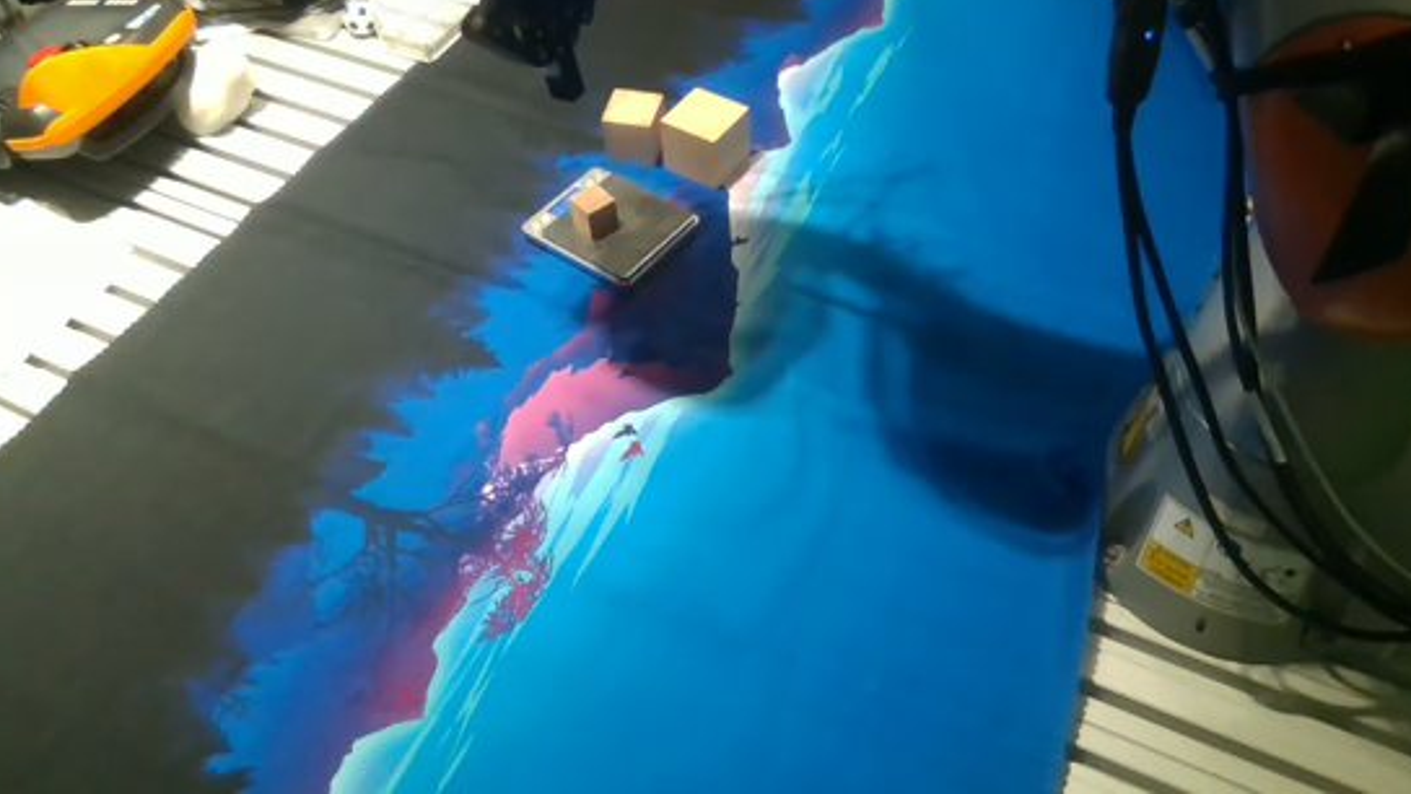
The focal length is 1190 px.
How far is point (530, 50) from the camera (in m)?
0.781
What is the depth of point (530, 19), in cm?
79.2
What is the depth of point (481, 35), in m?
0.753
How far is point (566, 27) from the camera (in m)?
0.807
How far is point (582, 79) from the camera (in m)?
0.838
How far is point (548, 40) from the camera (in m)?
0.795
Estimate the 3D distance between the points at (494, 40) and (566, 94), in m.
0.092
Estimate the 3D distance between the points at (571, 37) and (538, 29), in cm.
3.1
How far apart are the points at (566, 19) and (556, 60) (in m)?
0.029
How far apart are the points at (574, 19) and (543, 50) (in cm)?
3.3
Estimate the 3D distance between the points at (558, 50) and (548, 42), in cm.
1.2
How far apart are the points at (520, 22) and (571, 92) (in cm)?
6.2
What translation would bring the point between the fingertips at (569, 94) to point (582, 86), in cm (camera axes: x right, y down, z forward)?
1.0, -0.4, -0.6
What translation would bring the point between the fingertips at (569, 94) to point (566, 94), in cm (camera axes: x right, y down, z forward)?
0.0, 0.2, -1.3
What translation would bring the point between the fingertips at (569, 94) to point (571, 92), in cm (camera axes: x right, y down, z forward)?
0.4, 0.1, -1.5
